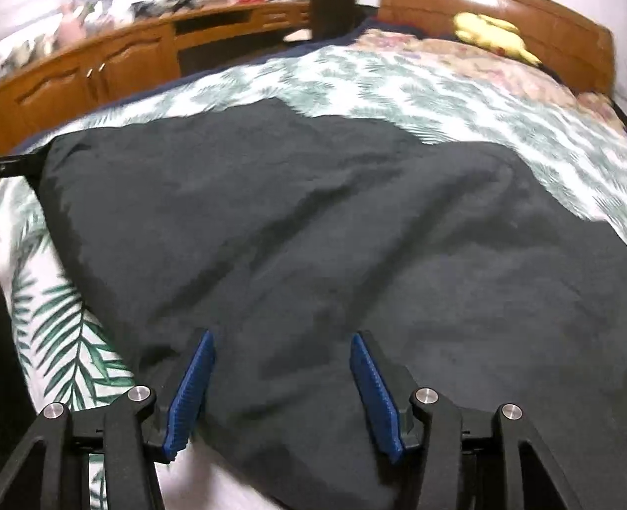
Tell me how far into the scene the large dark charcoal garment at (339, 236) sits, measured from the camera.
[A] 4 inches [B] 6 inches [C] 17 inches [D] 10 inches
[B] 6 inches
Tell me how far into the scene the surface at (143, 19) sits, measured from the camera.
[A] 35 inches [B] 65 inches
[A] 35 inches
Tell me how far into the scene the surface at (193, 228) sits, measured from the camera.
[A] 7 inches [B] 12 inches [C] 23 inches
[A] 7 inches
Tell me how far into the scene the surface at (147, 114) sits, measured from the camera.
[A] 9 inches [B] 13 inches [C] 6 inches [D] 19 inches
[D] 19 inches
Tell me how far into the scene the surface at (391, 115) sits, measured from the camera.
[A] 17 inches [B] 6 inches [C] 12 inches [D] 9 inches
[A] 17 inches
